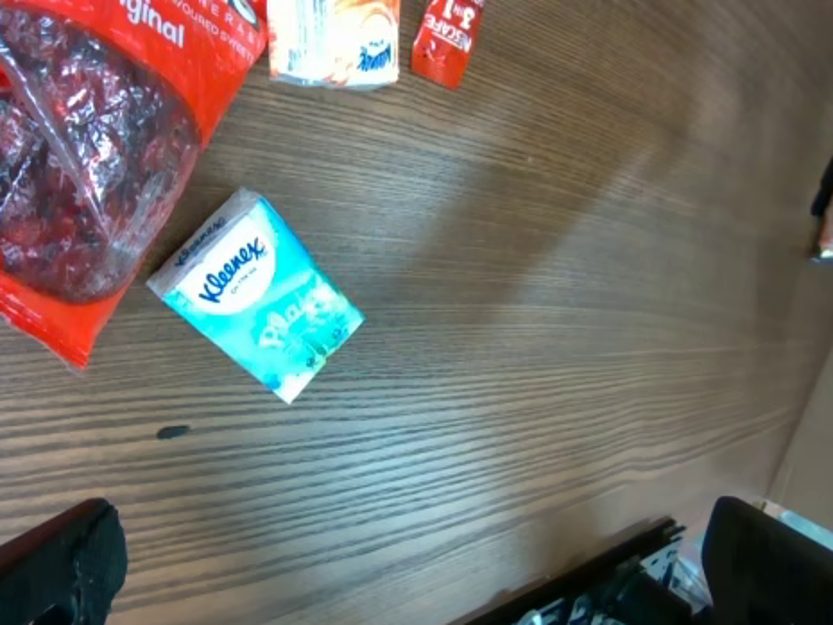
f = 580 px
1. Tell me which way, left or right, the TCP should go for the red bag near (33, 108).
Measured against the claw, the red bag near (33, 108) lies left.
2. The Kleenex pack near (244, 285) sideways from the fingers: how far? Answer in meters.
Lining my fingers up with the Kleenex pack near (244, 285) takes a sideways move of 0.061 m to the left.
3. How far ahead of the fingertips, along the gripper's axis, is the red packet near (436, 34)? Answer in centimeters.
Moving straight along its axis, the tool tip reaches the level of the red packet near (436, 34) after 21.5 cm.
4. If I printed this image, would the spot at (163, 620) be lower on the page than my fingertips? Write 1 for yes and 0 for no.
1.
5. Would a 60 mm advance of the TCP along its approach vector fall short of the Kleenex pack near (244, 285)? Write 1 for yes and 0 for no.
1
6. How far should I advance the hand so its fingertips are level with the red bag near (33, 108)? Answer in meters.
Depth-wise, along the approach, the red bag near (33, 108) lies in front of the fingers by 0.075 m.
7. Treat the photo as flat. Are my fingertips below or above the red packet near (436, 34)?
In the photo, the fingertips are below the red packet near (436, 34).
